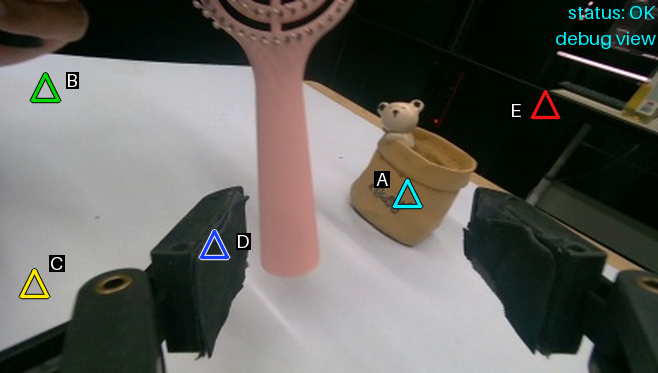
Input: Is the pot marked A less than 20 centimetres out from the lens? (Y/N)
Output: N
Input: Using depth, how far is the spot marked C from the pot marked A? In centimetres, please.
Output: ~23.1 centimetres
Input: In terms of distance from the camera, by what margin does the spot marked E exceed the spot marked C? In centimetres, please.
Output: ~86.2 centimetres
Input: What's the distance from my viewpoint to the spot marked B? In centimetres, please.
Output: ~33.0 centimetres
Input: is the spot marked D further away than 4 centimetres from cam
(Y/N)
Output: Y
